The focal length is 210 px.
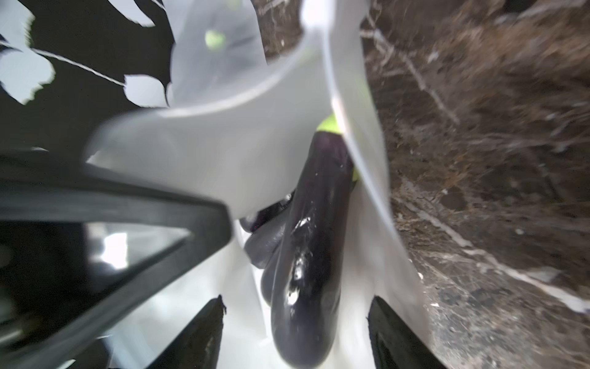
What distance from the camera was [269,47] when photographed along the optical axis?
324mm

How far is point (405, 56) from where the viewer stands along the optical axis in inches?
7.61

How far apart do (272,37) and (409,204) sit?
1.001 feet

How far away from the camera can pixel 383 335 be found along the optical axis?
7.8cm

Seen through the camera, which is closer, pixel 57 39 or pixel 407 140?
pixel 407 140

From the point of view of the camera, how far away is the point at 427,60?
181mm

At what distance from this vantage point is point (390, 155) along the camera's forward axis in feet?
0.622

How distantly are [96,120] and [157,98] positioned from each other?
0.457ft

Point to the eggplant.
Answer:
[306,255]

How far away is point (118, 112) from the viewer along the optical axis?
487 millimetres

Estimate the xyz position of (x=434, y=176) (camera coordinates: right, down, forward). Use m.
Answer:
(0.115, -0.010, 0.166)

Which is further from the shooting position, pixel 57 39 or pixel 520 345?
pixel 57 39

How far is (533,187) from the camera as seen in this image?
0.435 ft

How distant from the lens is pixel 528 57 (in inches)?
5.62

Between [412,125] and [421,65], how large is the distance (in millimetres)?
52

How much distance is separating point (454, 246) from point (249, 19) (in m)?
0.380

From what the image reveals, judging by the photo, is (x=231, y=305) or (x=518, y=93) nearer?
(x=518, y=93)

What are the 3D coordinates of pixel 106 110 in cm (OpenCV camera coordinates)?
(-42.4, -16.8, 47.2)
